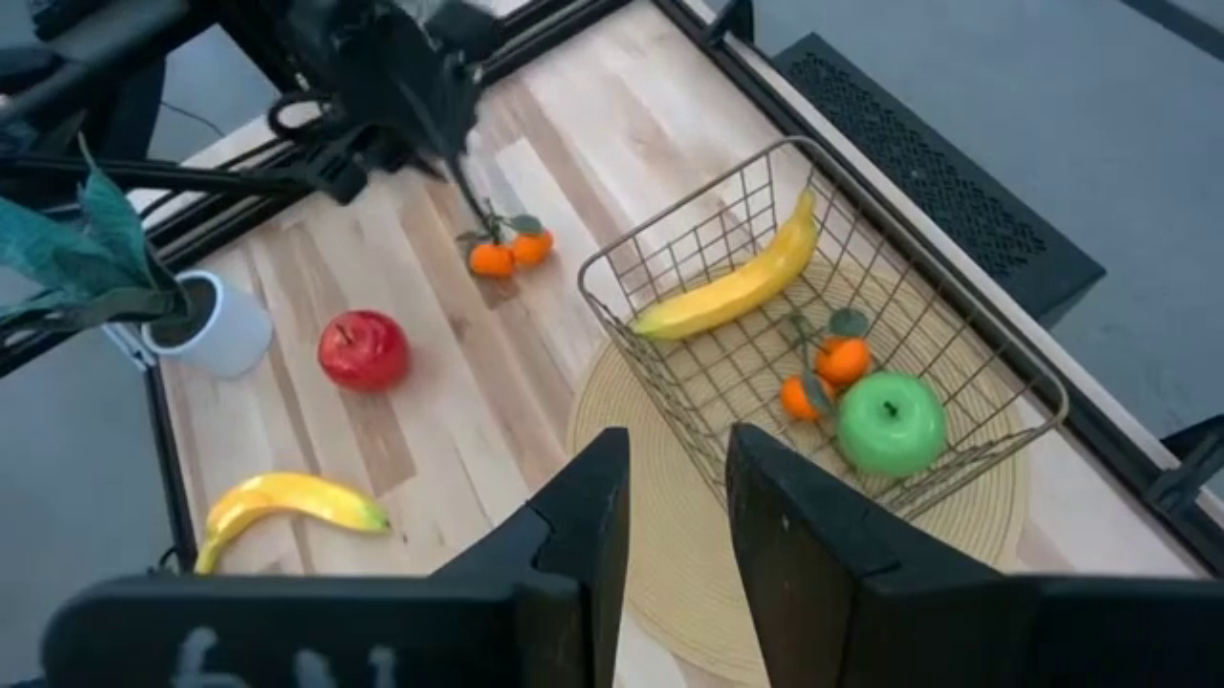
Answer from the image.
Input: If a tool sweeps the banana @ (695, 312) rightward in the camera image, does the banana @ (695, 312) get closer to the red apple @ (364, 343)?
Output: no
Input: If a cloth is pulled across the picture starting from the left edge, which gets covered first: the banana @ (695, 312) or the green apple @ (890, 411)?
Output: the banana
Input: If a robot misplaced the red apple @ (364, 343) onto the green apple @ (890, 411)'s location, which direction in the image fixes it, right or left?
Output: left
